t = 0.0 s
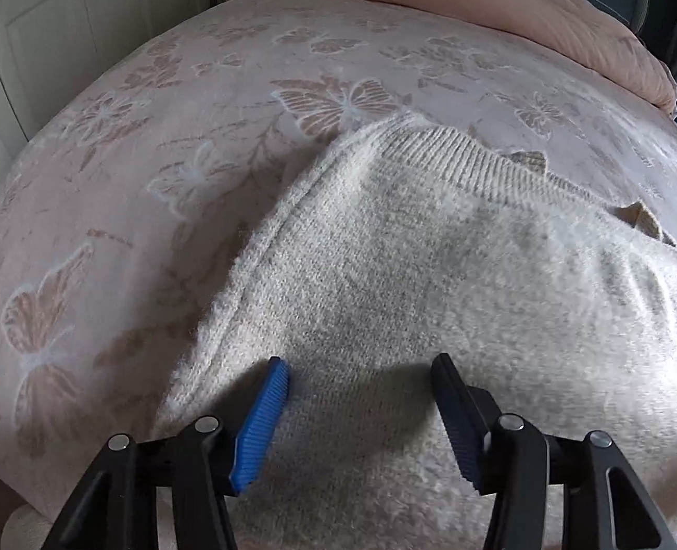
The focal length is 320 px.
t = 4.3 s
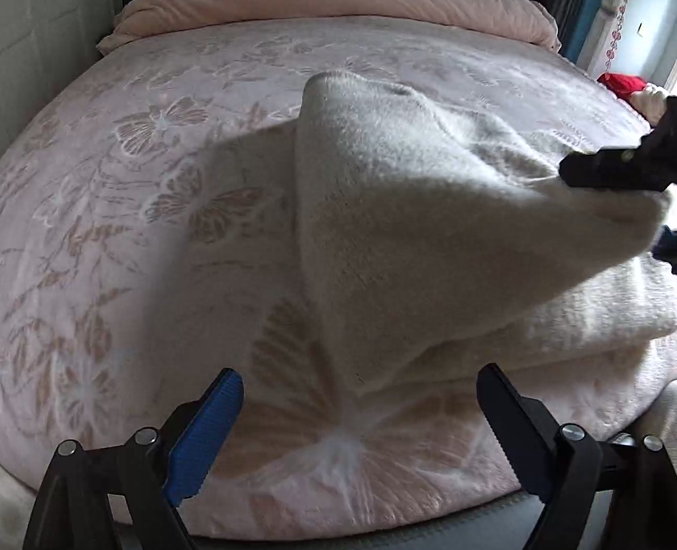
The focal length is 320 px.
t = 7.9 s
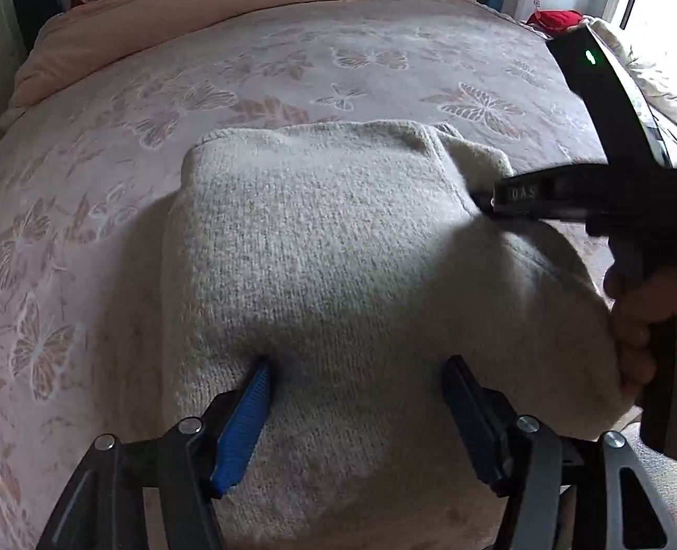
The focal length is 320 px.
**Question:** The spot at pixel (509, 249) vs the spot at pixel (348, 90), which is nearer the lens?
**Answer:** spot at pixel (509, 249)

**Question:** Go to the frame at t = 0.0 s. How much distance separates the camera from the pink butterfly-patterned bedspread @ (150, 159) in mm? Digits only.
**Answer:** 178

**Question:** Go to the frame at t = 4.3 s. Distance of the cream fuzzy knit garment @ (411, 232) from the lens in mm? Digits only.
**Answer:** 137

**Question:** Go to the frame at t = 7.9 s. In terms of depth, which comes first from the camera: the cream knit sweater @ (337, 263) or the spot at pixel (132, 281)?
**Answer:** cream knit sweater @ (337, 263)

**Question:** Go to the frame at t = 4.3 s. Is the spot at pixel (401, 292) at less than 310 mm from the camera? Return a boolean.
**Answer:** True

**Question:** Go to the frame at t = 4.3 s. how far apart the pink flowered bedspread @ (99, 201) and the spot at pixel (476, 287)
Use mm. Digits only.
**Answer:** 286

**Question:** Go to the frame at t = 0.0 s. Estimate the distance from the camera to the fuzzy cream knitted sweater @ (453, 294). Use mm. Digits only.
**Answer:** 131

